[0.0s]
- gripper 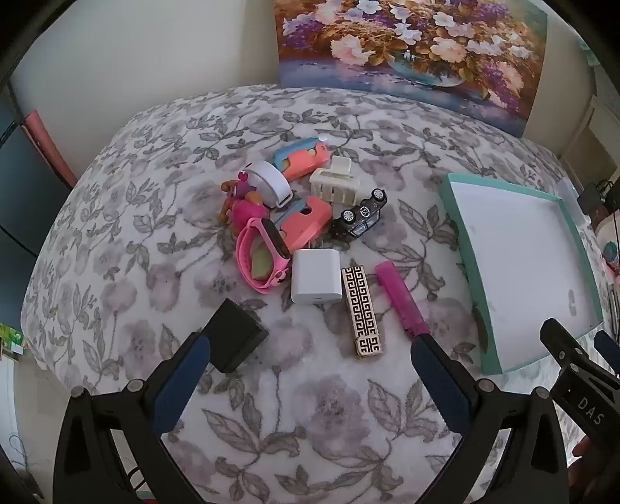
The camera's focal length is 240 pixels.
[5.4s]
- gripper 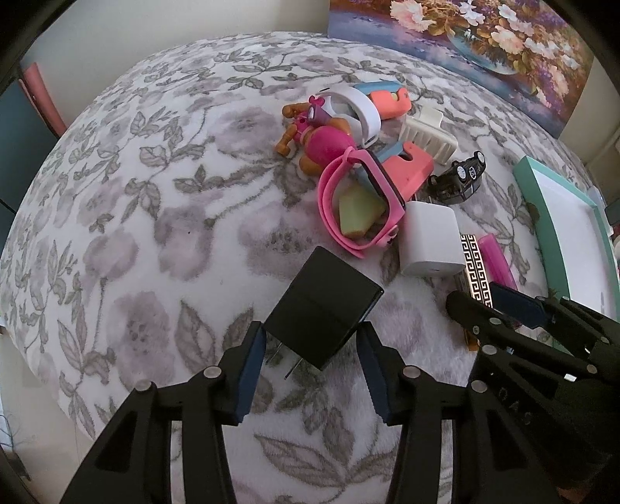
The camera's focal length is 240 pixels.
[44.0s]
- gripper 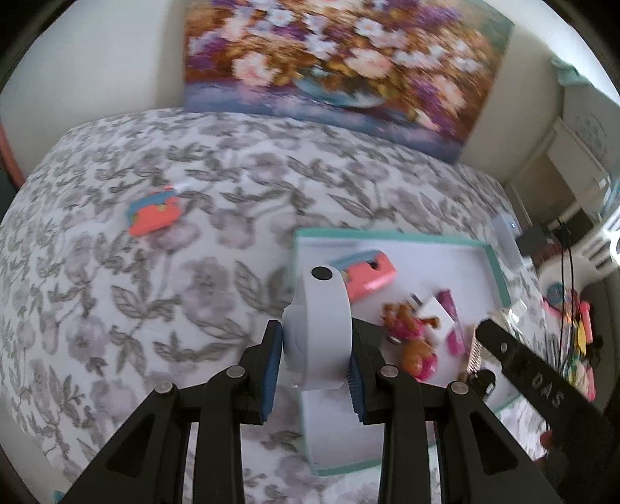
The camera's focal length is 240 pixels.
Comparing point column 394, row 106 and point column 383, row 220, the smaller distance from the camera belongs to point column 383, row 220.
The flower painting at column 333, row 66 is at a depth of 29.9 cm.
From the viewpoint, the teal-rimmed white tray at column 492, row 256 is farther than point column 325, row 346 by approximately 18.2 cm.
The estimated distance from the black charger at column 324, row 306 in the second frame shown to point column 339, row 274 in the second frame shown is 1.7 cm.
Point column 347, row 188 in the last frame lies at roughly 31.4 cm from the camera.
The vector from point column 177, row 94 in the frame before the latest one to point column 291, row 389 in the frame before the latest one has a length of 35.5 cm.
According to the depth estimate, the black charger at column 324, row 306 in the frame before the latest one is 11.0 cm from the camera.
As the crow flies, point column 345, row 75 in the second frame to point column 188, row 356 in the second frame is 33.9 cm.
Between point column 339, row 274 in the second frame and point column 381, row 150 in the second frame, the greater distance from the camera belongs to point column 381, row 150 in the second frame.
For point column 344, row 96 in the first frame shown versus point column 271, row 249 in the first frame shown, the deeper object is point column 344, row 96 in the first frame shown.
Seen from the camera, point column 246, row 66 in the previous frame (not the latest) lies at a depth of 24.1 cm.
